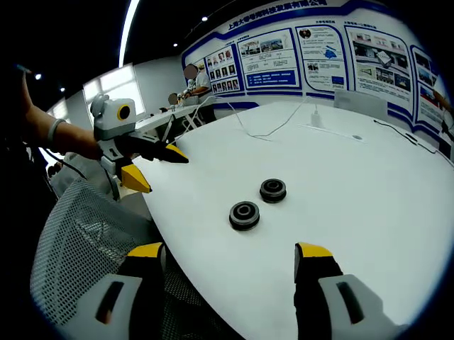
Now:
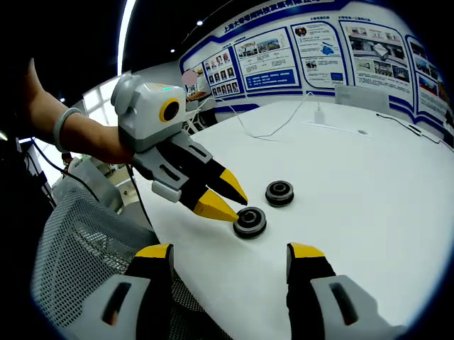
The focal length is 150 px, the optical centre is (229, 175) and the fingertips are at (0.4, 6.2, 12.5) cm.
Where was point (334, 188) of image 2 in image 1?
[325, 189]
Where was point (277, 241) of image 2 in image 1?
[271, 235]
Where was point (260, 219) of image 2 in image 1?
[254, 212]
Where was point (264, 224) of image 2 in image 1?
[257, 217]
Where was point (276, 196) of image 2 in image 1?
[269, 193]
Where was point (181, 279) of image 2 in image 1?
[178, 266]
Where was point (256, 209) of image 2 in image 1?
[250, 203]
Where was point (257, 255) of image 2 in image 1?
[250, 246]
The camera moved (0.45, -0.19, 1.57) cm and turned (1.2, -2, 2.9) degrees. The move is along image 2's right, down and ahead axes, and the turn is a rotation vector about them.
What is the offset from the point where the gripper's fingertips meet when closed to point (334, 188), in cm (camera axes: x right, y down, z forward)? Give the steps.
Match in image 1: (325, 189)
Lens distortion: too large to triangulate
Estimated depth ≈ 20.9 cm
Right of the camera ≈ 17.7 cm
Down from the camera ≈ 2.3 cm
Offset = (right, down, depth) - fingertips = (17.7, 2.3, 20.9) - (0.4, 6.2, 12.5) = (17.3, -3.9, 8.4) cm
Between the fingers? no
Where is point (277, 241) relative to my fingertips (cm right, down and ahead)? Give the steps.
Match in image 1: (271, 235)
Lens distortion: too large to triangulate
Estimated depth ≈ 16.7 cm
Right of the camera ≈ 5.9 cm
Down from the camera ≈ 8.3 cm
Offset = (right, down, depth) - fingertips = (5.9, 8.3, 16.7) - (0.4, 6.2, 12.5) = (5.5, 2.1, 4.2) cm
Between the fingers? no
